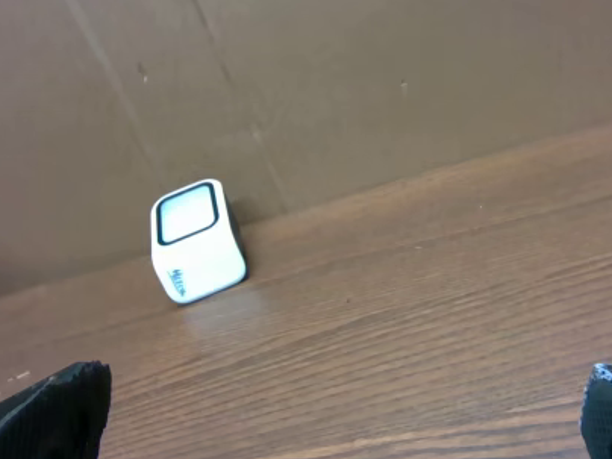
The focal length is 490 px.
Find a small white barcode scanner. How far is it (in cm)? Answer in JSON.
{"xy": [197, 243], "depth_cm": 52.0}
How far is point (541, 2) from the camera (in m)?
0.534
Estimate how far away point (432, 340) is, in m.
0.366
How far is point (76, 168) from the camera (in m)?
0.666
